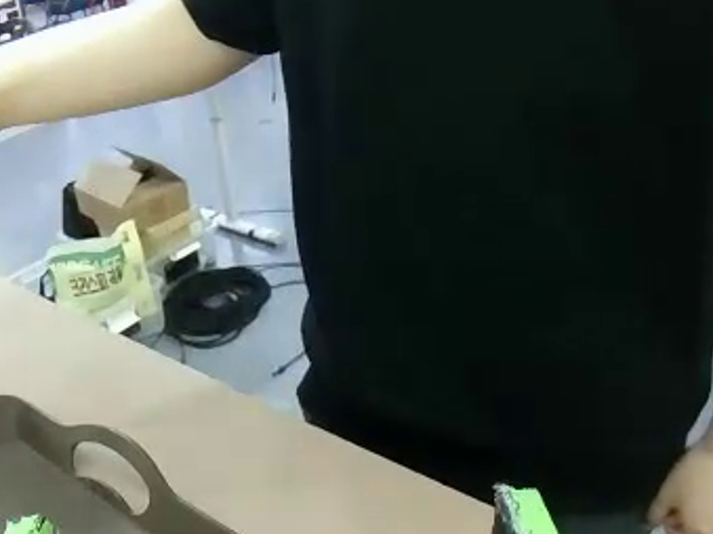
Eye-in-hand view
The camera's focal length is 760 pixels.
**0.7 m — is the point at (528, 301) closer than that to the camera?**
Yes

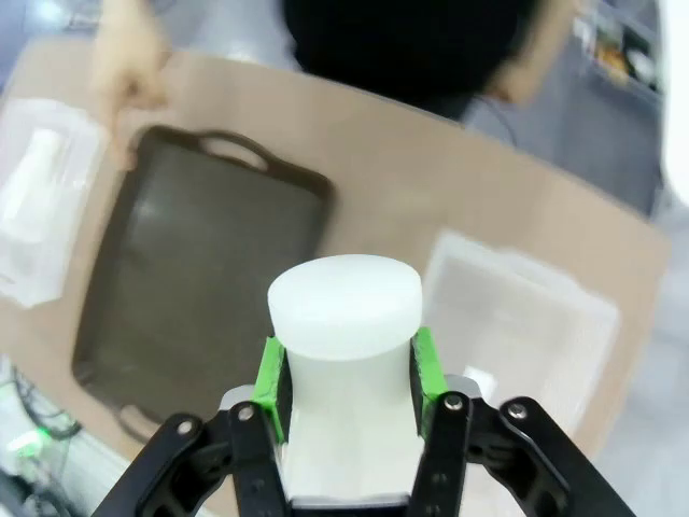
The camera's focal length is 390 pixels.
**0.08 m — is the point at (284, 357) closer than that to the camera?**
No

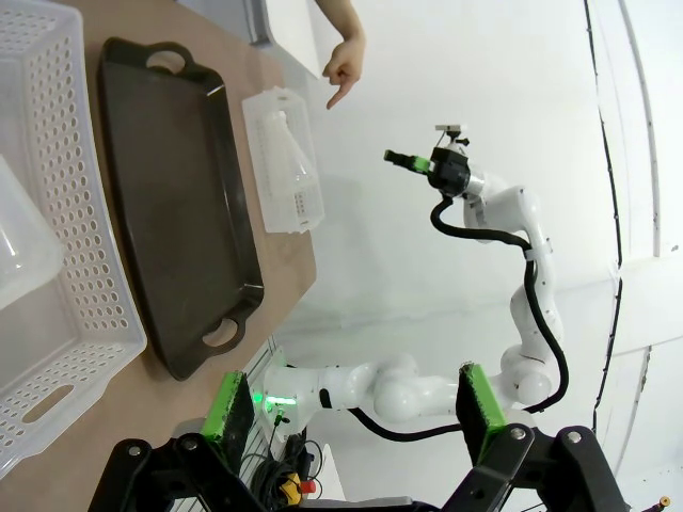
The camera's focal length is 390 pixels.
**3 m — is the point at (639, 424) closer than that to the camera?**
Yes

